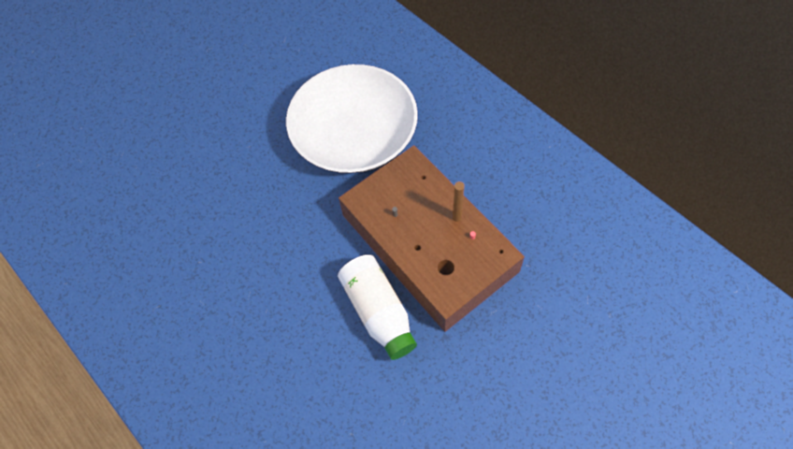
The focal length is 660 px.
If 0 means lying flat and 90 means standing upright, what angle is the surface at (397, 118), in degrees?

41

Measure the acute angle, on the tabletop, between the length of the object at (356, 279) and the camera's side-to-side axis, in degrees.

61

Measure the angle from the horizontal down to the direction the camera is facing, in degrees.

63

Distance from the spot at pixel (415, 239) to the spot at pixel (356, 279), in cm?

7.4

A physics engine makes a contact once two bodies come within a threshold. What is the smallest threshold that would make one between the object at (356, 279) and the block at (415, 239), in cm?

1.0

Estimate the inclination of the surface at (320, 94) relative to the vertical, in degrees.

40

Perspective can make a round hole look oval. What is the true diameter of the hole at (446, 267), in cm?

1.7

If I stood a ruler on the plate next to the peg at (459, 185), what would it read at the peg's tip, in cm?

6.6

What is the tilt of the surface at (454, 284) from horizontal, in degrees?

0

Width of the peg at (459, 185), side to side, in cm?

1.0

